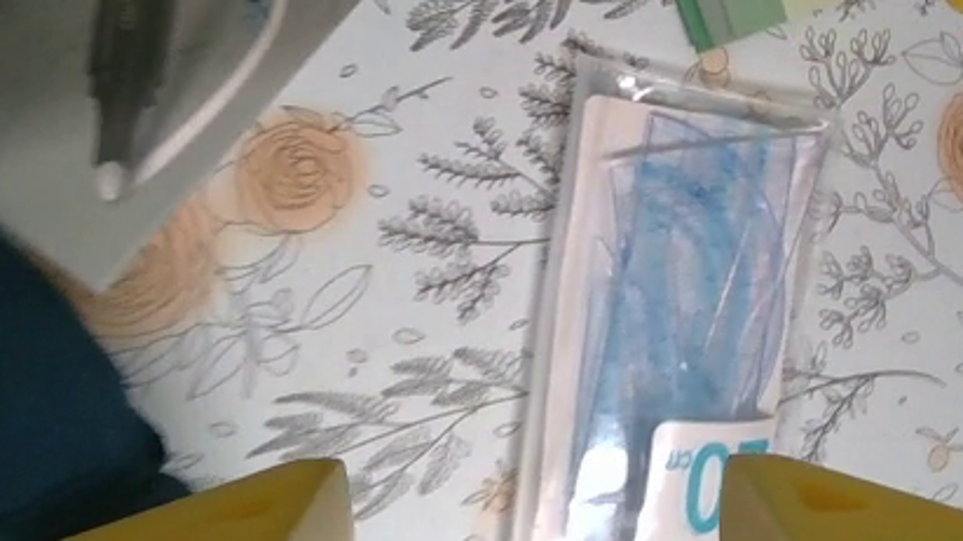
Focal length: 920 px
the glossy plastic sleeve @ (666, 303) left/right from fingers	Right by 0.04 m.
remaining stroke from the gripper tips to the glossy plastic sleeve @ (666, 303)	0.14 m.
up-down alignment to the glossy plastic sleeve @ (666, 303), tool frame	Down by 0.07 m.
